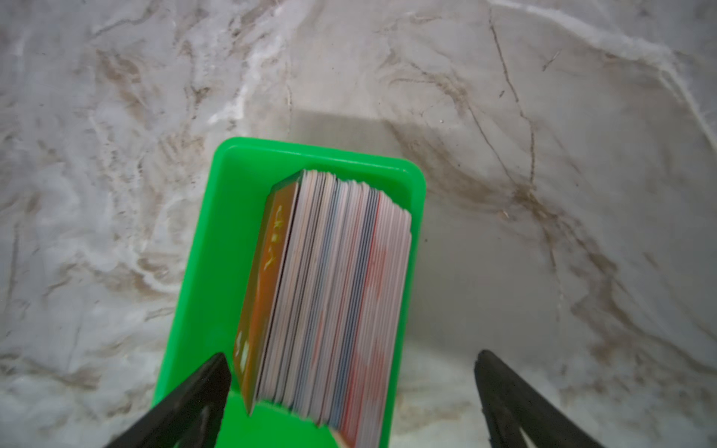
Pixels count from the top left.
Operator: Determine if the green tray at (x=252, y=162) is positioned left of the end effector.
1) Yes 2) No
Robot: 1)
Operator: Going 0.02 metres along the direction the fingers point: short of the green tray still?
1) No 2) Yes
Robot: 2)
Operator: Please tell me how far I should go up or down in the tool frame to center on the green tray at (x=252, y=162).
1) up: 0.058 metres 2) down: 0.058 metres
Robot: 1)
